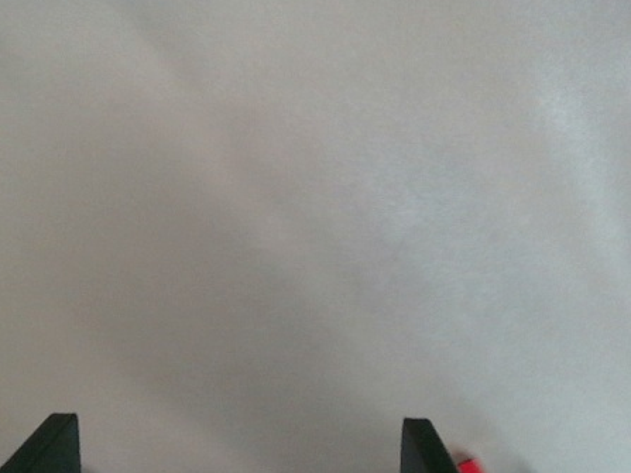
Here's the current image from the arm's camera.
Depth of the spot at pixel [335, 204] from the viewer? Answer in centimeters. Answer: 33
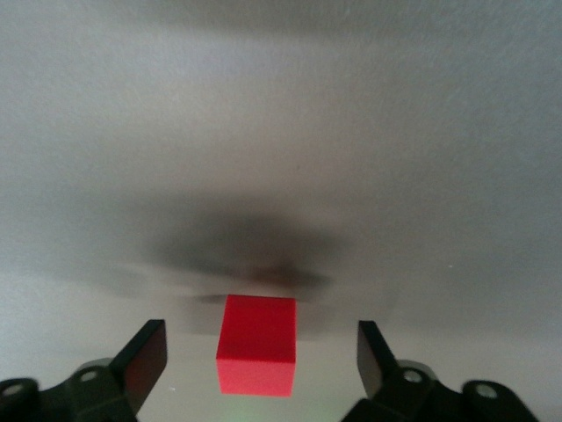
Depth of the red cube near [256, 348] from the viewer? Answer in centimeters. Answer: 14
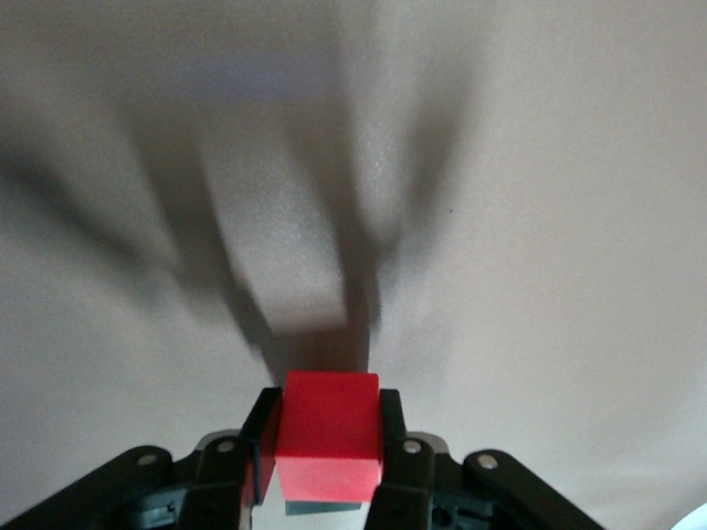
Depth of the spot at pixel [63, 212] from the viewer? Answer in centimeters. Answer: 12
